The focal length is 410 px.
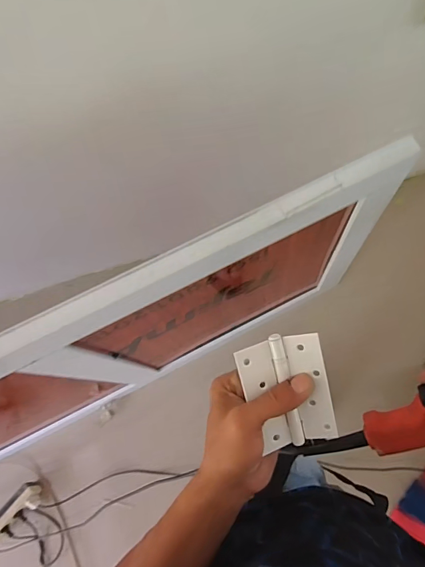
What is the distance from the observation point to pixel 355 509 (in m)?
0.40

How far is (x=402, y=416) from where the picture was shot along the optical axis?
361 millimetres

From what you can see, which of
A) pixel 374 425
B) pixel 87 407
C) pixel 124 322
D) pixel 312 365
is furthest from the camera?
pixel 87 407

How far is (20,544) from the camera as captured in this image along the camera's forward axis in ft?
4.05

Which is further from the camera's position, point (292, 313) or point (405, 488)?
point (292, 313)

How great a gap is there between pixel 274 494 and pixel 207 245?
1.194 feet

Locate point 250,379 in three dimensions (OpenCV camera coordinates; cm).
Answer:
(3.4, 8.1, 33.2)

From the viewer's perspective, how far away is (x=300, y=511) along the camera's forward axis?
0.40 metres

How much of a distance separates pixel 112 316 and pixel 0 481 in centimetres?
105.0

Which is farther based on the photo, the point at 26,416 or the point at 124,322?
the point at 26,416

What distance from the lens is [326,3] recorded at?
859 millimetres

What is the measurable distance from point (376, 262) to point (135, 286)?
1128 mm

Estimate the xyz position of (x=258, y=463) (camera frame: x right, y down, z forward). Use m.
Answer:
(0.041, 0.153, 0.330)

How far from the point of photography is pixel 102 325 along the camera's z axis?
2.294 ft

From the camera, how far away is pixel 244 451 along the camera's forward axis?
31.5 cm

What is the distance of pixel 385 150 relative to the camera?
0.63m

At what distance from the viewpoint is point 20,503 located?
125.9cm

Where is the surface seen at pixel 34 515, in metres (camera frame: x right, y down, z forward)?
(-0.533, 0.712, 1.274)

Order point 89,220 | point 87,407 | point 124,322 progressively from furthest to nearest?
point 89,220
point 87,407
point 124,322

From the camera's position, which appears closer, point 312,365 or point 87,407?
point 312,365

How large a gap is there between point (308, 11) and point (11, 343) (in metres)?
0.85

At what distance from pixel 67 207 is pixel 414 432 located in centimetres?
130.9

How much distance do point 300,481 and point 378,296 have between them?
45.94 inches
